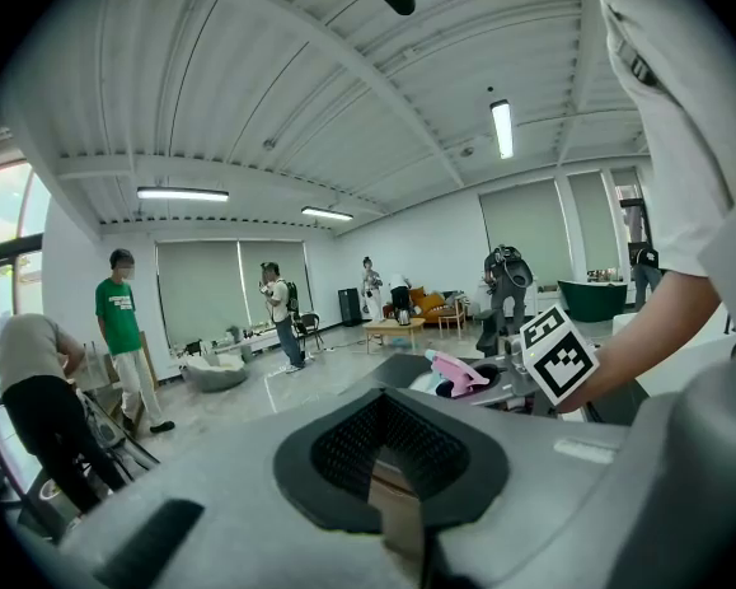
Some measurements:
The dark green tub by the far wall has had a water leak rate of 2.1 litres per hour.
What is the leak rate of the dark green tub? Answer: 2.1 litres per hour
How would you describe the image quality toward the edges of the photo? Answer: The wide-angle lens bends the scene and the corners are dark.
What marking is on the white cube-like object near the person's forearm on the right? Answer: Black-and-white square marker patterns
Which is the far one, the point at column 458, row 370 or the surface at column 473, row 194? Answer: The surface at column 473, row 194
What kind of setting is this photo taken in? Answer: A large indoor room with several people
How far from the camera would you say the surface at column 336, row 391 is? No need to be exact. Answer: Approx. 2.0 meters
